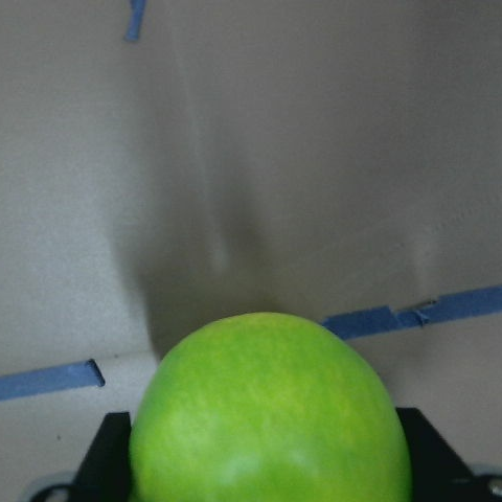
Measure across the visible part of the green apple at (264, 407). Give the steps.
Real span ≈ 6.9 cm
Edge pixels: (139, 407), (393, 407)
Span in the image = 393 − 139 = 254 px
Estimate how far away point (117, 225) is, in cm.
14.9
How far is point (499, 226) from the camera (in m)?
0.146
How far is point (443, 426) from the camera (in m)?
0.170
